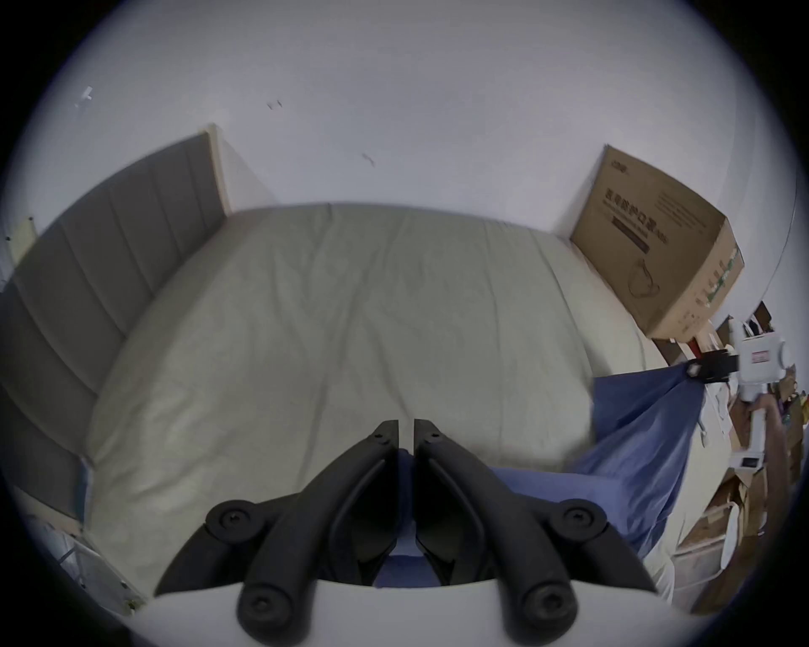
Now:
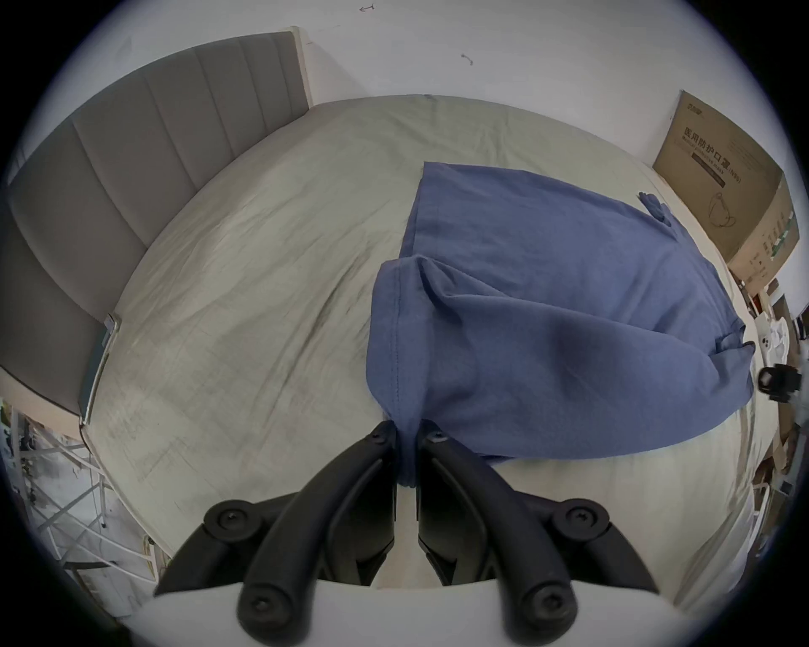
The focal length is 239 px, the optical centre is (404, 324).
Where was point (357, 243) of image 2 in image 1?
[219, 468]
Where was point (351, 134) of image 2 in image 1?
[233, 301]
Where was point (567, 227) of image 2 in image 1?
hidden
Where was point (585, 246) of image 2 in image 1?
hidden
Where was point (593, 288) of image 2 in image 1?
hidden
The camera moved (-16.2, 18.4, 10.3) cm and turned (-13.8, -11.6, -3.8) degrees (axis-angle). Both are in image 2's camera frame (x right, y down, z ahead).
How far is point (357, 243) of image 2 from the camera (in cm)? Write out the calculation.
Match in image 1: (219, 468)
Lens distortion: too large to triangulate
Estimated depth ≈ 19.8 cm
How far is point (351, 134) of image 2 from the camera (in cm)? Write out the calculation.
Match in image 1: (233, 301)
Lens distortion: too large to triangulate
Estimated depth ≈ 35.2 cm
